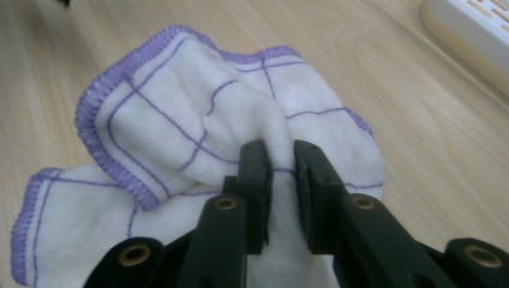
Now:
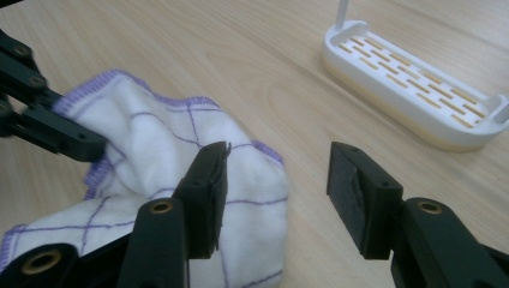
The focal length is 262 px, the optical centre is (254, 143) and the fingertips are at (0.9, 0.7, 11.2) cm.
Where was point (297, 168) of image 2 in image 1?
[389, 147]
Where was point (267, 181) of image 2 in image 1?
[365, 159]
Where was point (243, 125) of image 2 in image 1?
[330, 82]
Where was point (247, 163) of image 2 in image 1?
[342, 134]
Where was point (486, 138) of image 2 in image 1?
out of view
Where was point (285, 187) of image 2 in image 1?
[383, 170]
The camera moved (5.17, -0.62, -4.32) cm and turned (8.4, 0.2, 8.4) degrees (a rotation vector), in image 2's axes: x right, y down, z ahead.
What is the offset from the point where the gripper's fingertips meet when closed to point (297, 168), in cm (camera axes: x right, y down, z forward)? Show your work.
Match in image 1: (389, 147)
Lens distortion: small
Corrected for the turn = (389, 147) rotated by (-8.4, -0.2, -8.4) degrees = (391, 166)
Disparity in x = 391 - 297 = 94 px
Pixels from centre = 391 - 254 = 137 px
Depth = (focal length * move right - pixels from centre * move ahead) / disparity = (262 * 5.17 - 137 * (-4.32)) / 94 = (1354.54 - (-591.84)) / 94 = 1946.38 / 94 = 20.7 cm
Right of the camera = (x - centre x) * depth / focal length = (297 - 254) * 20.7 / 262 = 3.4 cm
Down from the camera = (y - centre y) * depth / focal length = (168 - 143) * 20.7 / 262 = 2.0 cm
From the fingertips = (right, down, depth) - fingertips = (3.4, 2.0, 20.7) - (0.9, 0.7, 11.2) = (2.5, 1.3, 9.5) cm
Between the fingers? no
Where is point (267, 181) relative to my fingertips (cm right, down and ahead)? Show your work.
Match in image 1: (365, 159)
Lens distortion: small
Corrected for the turn = (365, 159) rotated by (-8.4, -0.2, -8.4) degrees = (370, 181)
Disparity in x = 370 - 267 = 103 px
Pixels from centre = 370 - 254 = 116 px
Depth = (focal length * move right - pixels from centre * move ahead) / disparity = (262 * 5.17 - 116 * (-4.32)) / 103 = (1354.54 - (-501.12)) / 103 = 1855.66 / 103 = 18.0 cm
Right of the camera = (x - centre x) * depth / focal length = (267 - 254) * 18.0 / 262 = 0.9 cm
Down from the camera = (y - centre y) * depth / focal length = (181 - 143) * 18.0 / 262 = 2.6 cm
From the fingertips = (right, down, depth) - fingertips = (0.9, 2.6, 18.0) - (0.9, 0.7, 11.2) = (0.0, 1.9, 6.8) cm
Between the fingers? no
